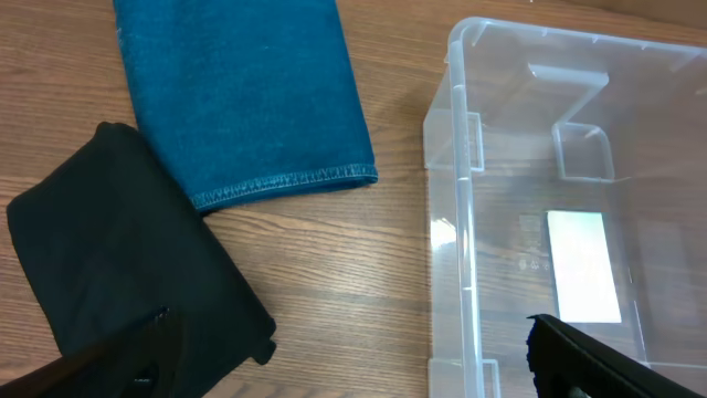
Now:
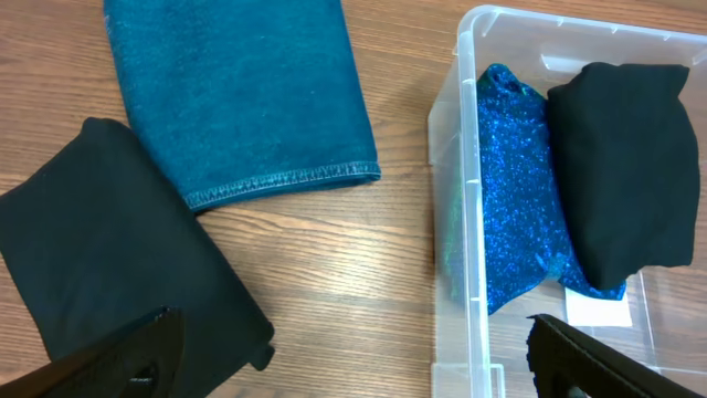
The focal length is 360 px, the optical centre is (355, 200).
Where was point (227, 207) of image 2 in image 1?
[231, 208]
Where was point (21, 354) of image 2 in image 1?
[31, 349]
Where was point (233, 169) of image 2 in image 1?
[238, 171]
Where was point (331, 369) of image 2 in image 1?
[332, 365]
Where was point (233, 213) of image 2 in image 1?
[237, 215]
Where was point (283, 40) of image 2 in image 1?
[285, 50]
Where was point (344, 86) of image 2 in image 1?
[342, 94]
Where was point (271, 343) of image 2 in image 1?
[272, 339]
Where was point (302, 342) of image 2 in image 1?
[303, 338]
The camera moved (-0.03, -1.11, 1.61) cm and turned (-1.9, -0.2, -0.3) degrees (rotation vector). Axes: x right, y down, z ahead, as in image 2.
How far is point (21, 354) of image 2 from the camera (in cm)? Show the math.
In image 1: (31, 349)
Lens distortion: small
With the camera's turn undone = (31, 349) rotated by (1.9, 0.2, 0.3) degrees = (37, 333)
Parallax in y = 333 − 354 = -21 px
Pixels from centre = 333 − 200 = 133 px
Depth = (focal length × move down − pixels from centre × move ahead) / parallax = (360 × (-1.11) − 133 × 1.61) / (-21) = (-399.6 − 214.13) / (-21) = -613.73 / (-21) = 29.2 cm
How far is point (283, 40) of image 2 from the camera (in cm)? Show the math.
In image 1: (285, 50)
Lens distortion: small
With the camera's turn undone = (285, 50) rotated by (1.9, 0.2, 0.3) degrees = (286, 36)
Parallax in y = 36 − 40 = -4 px, too small to triangulate
Depth by eye ≈ 34.2 cm
